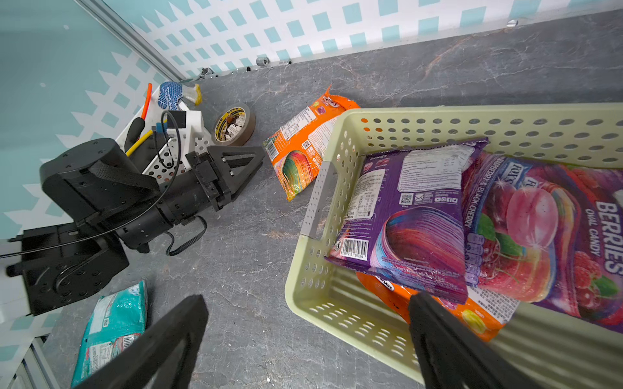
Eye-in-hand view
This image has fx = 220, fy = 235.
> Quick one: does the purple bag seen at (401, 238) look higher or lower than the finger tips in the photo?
Higher.
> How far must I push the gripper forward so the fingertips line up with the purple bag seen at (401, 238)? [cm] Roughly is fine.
10 cm.
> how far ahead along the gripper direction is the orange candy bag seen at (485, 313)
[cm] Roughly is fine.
6 cm.
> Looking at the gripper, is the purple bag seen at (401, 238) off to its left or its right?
Right.
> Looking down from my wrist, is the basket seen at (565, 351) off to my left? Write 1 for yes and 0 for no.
0
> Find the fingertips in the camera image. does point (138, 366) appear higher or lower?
Lower.
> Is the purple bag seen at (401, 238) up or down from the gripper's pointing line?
Down.
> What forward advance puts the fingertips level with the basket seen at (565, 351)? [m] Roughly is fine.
0.04 m.
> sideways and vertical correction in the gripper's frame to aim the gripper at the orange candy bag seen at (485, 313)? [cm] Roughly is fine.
15 cm to the right / 8 cm down.
